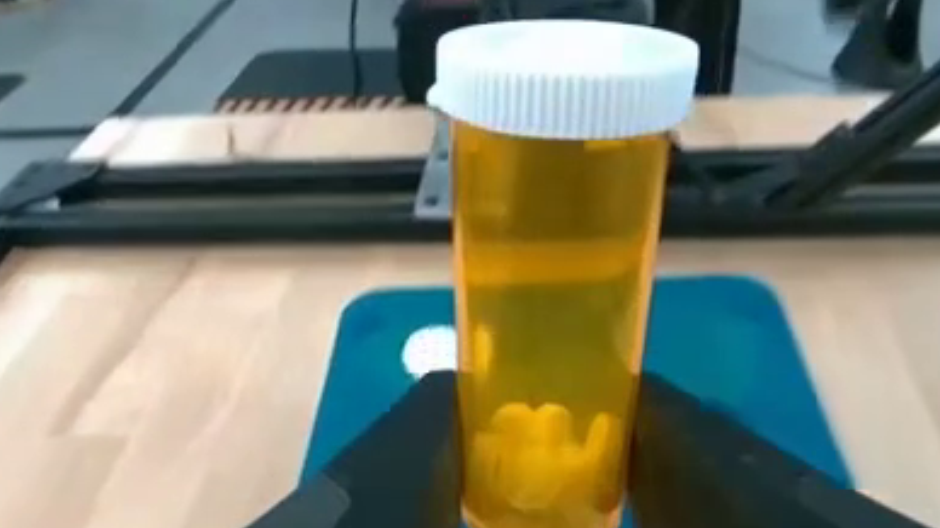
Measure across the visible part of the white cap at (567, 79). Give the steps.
Real span ≈ 2.6 cm
Opposite edges: (437, 79), (694, 79)
Span in pixels = 694 - 437 = 257 px
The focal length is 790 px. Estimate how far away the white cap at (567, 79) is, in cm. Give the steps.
Depth = focal length · real span / span in pixels = 790 · 2.6 / 257 = 8.0 cm
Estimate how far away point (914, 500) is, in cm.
31.8
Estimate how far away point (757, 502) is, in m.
0.068
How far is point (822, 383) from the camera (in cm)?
37.0
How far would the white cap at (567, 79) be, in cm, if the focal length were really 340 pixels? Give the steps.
Depth = focal length · real span / span in pixels = 340 · 2.6 / 257 = 3.4 cm
